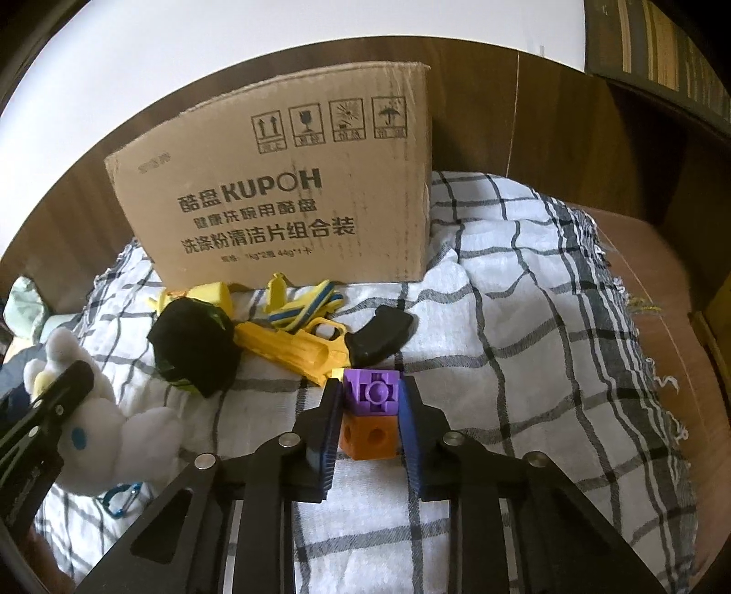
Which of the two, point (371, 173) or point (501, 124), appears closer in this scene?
point (371, 173)

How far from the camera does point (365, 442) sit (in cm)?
10.7

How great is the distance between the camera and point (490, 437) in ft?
0.426

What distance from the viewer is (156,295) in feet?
0.752

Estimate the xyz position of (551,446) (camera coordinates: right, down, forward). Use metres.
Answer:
(0.102, 0.074, 0.120)

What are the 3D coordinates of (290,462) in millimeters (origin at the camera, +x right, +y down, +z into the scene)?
(-21, 40, 67)

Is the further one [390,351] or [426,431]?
[390,351]

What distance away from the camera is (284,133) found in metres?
0.125

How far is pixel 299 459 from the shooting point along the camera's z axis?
0.069m

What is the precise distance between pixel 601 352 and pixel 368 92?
0.222 m

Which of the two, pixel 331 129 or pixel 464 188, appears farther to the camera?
pixel 464 188

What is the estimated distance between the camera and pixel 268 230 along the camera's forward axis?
174mm

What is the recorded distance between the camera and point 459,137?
28.4cm

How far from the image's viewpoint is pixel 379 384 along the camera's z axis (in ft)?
0.371

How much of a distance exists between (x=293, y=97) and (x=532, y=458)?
0.583 ft

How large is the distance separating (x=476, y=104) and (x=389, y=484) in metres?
0.373

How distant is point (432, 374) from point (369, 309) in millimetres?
63

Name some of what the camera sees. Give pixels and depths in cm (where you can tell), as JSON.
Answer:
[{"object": "open cardboard box", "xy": [293, 192], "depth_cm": 15.3}, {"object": "blue carabiner", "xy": [120, 503]}, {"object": "black magazine", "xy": [382, 338], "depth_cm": 16.9}, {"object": "yellow toy gun", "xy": [297, 347], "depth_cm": 16.8}, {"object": "checked cloth", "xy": [526, 320], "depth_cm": 16.8}]
